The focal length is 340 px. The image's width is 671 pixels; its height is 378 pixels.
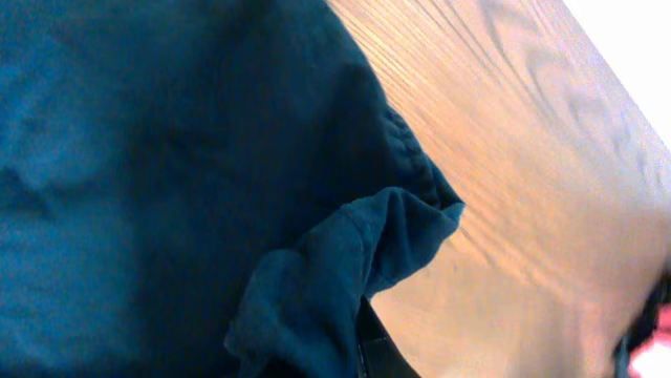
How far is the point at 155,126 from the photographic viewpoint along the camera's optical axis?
236 mm

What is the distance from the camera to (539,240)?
0.448 meters

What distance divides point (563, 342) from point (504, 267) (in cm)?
20.1

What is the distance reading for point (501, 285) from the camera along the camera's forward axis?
0.417 m

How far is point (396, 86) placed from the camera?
31.7cm

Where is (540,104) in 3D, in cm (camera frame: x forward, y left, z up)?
(42.5, -25.4, 10.7)

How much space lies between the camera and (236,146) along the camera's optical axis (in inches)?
10.11

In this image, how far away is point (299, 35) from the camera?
265mm

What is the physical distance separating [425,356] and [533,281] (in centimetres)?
19.4

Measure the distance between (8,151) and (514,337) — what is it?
528mm

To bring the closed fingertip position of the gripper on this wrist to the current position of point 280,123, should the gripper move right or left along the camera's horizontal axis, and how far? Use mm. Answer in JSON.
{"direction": "left", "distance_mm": 43}

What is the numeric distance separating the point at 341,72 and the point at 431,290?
0.238 meters

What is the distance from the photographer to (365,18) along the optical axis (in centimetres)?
29.5

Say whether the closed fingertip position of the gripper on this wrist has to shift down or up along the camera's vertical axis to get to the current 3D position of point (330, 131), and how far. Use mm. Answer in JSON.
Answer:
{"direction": "up", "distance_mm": 80}

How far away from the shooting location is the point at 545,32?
418mm

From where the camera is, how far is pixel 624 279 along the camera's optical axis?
0.575 m

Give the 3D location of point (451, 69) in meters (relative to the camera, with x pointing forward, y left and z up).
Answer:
(0.348, -0.116, 0.123)

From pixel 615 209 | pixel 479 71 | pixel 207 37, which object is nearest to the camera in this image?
pixel 207 37

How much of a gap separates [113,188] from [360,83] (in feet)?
0.652

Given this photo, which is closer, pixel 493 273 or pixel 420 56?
pixel 420 56

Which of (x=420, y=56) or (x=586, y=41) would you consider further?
(x=586, y=41)

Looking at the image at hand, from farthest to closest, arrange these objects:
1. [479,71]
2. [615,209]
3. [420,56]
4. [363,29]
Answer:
[615,209]
[479,71]
[420,56]
[363,29]

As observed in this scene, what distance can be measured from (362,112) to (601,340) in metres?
0.585

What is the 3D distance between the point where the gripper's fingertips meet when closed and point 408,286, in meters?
0.267

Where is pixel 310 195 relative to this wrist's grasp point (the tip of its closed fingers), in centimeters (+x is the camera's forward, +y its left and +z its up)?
(17.1, 2.0, 2.9)

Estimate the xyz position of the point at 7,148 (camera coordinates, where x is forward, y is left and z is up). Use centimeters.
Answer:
(19.1, 18.8, 2.3)

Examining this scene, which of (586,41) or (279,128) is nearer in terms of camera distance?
(279,128)
